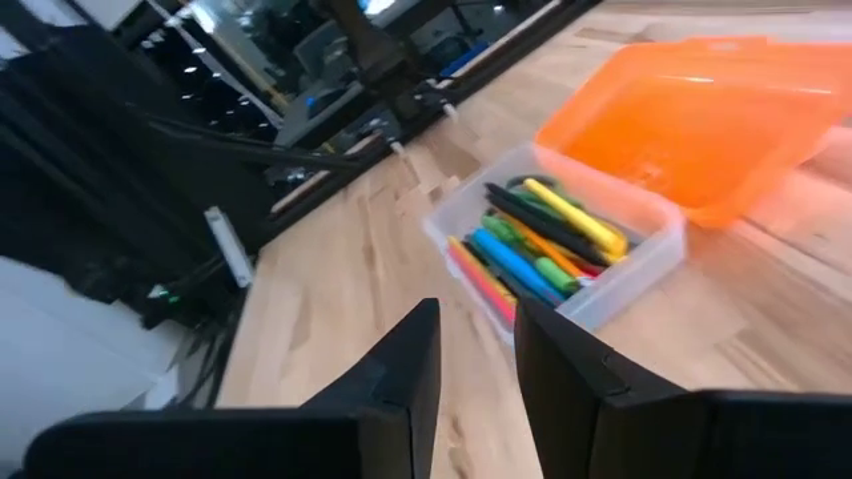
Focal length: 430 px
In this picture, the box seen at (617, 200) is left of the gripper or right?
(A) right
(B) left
(A) right
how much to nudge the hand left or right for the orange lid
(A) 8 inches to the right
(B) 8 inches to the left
(A) 8 inches to the right
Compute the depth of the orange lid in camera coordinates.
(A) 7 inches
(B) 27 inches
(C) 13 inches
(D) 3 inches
(C) 13 inches
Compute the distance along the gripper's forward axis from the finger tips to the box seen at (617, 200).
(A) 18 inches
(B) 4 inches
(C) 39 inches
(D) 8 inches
(D) 8 inches
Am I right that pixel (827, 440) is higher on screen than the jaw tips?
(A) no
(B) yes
(A) no
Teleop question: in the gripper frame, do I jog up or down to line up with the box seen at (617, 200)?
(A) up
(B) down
(B) down
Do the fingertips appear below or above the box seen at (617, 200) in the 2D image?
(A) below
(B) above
(A) below
